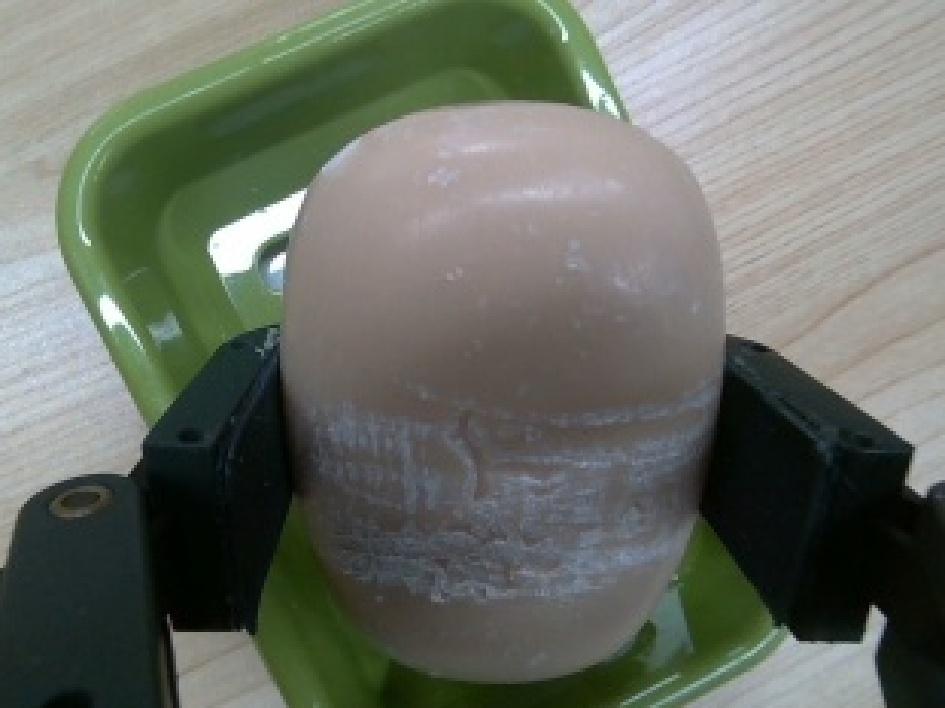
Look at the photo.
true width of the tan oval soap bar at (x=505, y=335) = 49 mm
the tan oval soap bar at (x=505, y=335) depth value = 64 mm
